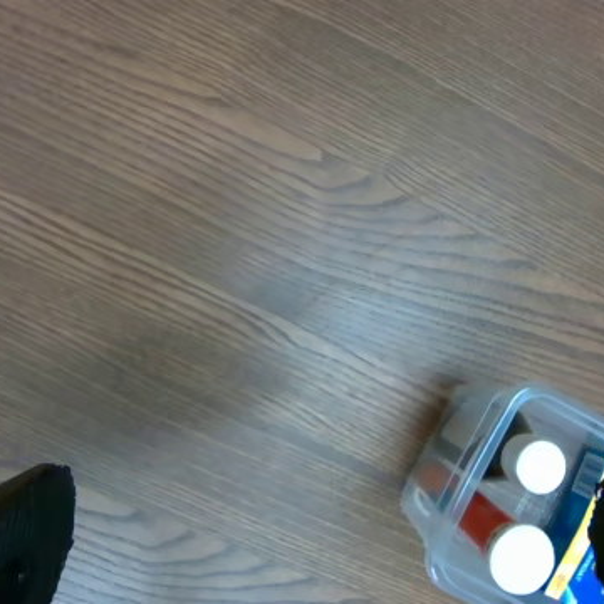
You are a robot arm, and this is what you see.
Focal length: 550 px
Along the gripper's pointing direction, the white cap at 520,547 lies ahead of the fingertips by 12.0 centimetres.
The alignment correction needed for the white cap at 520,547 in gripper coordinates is 9.5 centimetres right and 15.8 centimetres down.
